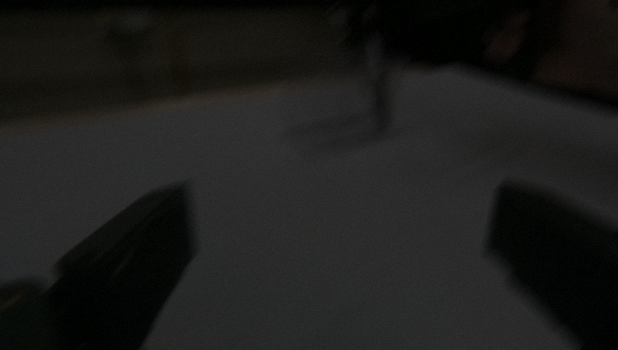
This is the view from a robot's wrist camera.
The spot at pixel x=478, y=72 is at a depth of 116 cm.
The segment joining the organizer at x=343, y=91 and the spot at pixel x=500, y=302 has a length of 23 cm.
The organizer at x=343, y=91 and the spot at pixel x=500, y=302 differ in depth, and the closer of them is the spot at pixel x=500, y=302.
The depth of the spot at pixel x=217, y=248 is 22 cm.
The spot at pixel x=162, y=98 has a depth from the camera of 142 cm.
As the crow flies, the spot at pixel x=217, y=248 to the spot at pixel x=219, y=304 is 4 cm.
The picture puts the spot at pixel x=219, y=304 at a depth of 18 cm.
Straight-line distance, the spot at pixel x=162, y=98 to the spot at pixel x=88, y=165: 126 cm.
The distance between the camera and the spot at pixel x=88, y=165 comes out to 29 cm.
